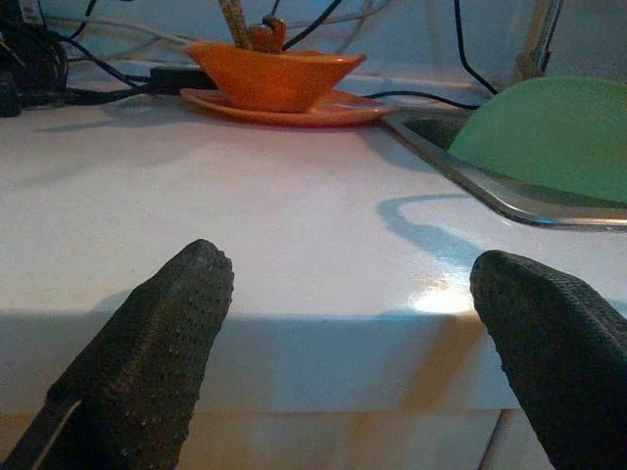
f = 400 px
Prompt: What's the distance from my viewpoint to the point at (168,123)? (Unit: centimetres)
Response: 36.2 centimetres from the camera.

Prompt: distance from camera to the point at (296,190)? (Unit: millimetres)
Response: Approximately 221 millimetres.

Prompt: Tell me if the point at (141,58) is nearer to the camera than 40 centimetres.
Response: No.

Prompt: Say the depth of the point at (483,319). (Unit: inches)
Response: It's about 3.9 inches away.

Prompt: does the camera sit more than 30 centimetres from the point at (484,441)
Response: No.

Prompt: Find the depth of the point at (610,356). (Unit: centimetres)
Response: Close to 5.8 centimetres.

